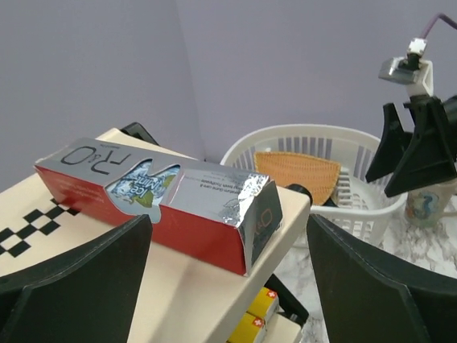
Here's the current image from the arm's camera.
the askew box at (x=214, y=212) fingertip range: 28 millimeters
